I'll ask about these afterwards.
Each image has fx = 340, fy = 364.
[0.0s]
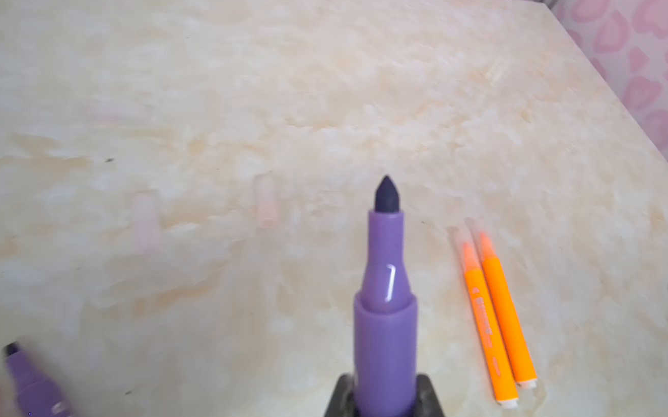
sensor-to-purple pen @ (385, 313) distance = 0.07 metres.
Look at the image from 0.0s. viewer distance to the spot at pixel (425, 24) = 0.46 metres.
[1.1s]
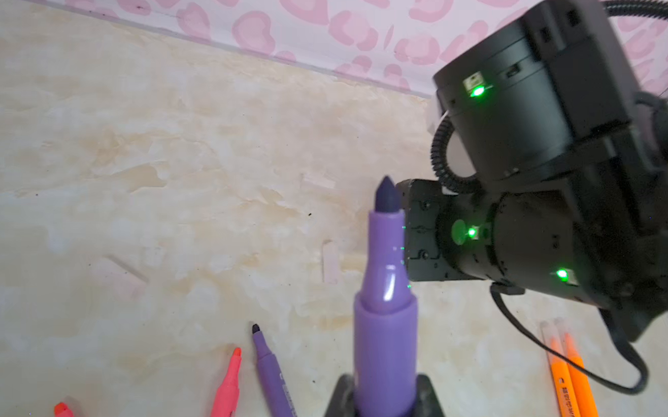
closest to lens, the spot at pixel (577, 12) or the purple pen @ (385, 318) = The purple pen @ (385, 318).
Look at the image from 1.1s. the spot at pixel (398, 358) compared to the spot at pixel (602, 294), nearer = The spot at pixel (398, 358).
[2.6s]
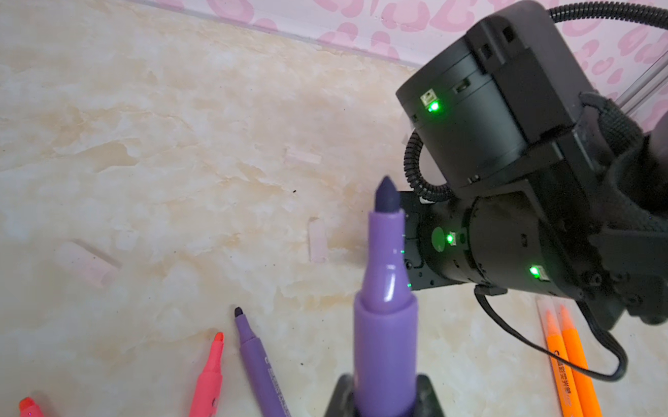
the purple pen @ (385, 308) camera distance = 0.07 metres.
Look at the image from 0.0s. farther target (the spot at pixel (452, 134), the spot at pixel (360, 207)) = The spot at pixel (452, 134).
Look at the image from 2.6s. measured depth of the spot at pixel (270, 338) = 0.27 metres.
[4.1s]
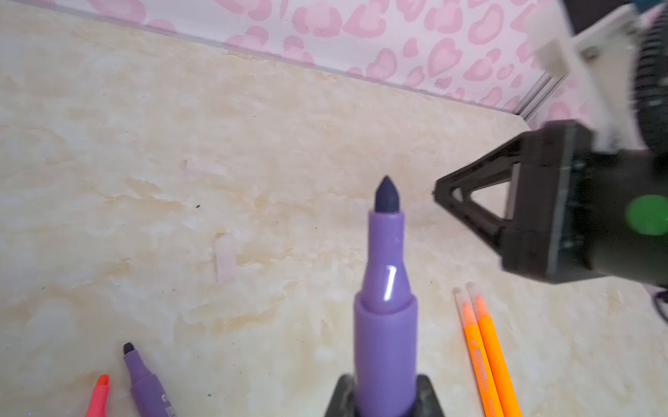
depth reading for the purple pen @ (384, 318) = 0.07 metres.
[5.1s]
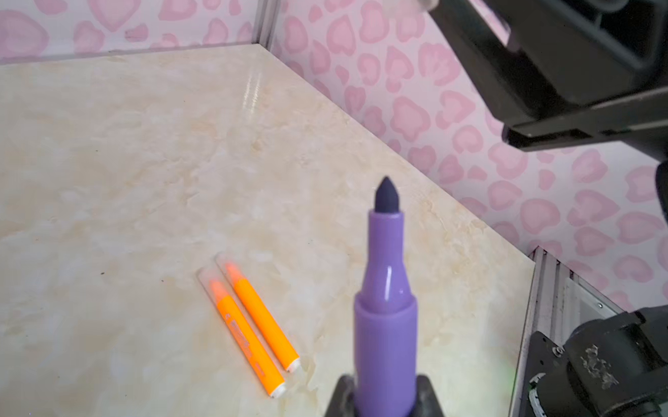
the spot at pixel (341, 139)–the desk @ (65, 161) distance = 0.38 metres.
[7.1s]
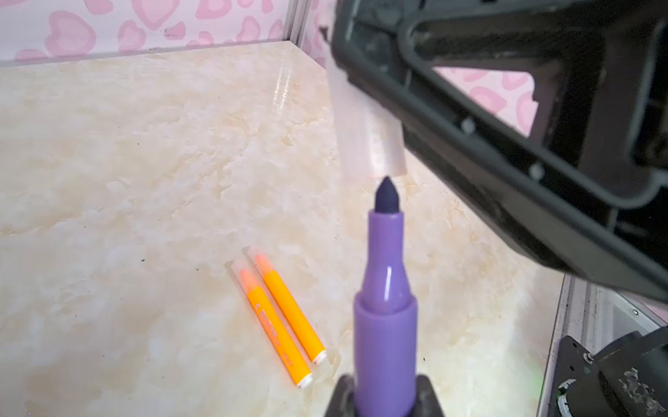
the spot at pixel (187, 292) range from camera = 0.34 metres.
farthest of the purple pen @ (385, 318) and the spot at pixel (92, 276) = The spot at pixel (92, 276).
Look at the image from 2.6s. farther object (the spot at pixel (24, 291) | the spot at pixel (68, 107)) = The spot at pixel (68, 107).
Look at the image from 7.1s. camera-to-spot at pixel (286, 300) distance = 0.35 metres.
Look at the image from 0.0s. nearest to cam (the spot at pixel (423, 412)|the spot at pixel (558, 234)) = The spot at pixel (423, 412).
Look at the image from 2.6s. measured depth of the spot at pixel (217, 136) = 0.36 metres.
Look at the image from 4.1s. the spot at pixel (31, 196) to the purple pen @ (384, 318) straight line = 0.32 metres.
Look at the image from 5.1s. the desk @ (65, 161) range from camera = 0.41 metres.
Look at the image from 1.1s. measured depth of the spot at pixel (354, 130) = 0.46 metres.
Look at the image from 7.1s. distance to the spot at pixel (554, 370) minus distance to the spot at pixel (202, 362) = 0.10 metres.
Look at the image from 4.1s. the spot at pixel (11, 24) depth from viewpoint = 0.38 metres.
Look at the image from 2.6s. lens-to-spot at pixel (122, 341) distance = 0.25 metres.
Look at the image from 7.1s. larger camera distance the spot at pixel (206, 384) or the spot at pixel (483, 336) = The spot at pixel (483, 336).
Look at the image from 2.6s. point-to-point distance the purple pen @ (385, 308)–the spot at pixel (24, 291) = 0.28 metres.
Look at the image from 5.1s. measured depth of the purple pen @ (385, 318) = 0.07 metres.
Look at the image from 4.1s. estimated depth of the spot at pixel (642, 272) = 0.12 metres.
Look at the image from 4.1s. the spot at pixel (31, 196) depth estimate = 0.29 metres.
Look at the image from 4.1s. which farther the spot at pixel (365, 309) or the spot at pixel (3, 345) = The spot at pixel (3, 345).
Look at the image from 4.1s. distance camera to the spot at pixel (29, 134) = 0.32 metres.
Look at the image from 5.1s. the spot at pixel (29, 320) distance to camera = 0.30 metres.
